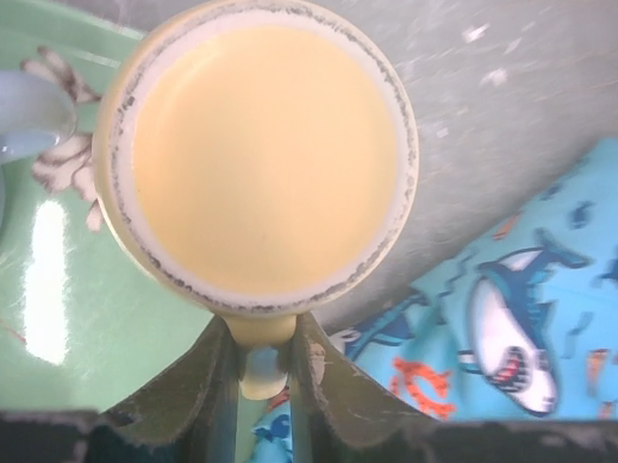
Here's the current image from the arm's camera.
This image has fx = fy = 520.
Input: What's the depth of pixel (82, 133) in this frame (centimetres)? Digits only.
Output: 21.0
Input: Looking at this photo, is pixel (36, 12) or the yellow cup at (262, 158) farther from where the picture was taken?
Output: pixel (36, 12)
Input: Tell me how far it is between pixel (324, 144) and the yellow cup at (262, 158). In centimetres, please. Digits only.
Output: 1.1
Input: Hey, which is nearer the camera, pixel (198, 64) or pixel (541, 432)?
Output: pixel (541, 432)
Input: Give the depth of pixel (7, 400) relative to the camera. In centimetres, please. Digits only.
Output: 20.7
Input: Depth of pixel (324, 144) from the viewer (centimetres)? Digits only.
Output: 9.3
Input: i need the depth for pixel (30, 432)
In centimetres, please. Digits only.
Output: 3.1
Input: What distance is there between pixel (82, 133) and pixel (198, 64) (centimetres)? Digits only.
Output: 14.4
